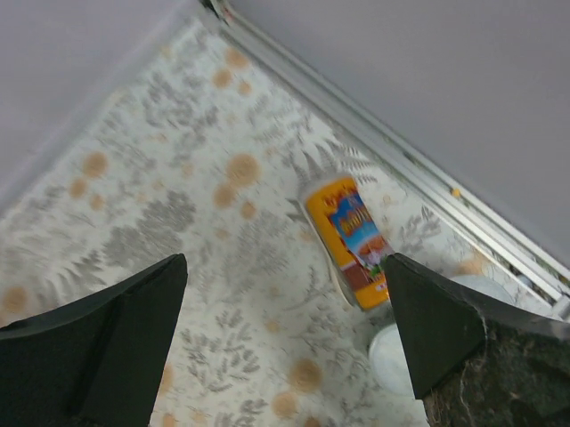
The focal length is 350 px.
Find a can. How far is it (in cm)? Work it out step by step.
Pixel: (357, 248)
Edges: (327, 252), (378, 228)
Size in the image = √((378 − 327)² + (252 − 228)²) = 56 px
Real size ≈ 5.9 cm
Distance from the camera = focal length × real size ÷ size in the image = 350 × 5.9 ÷ 56 = 36.9 cm
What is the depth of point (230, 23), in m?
0.53
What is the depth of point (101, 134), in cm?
50.6
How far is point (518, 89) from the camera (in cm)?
27.6
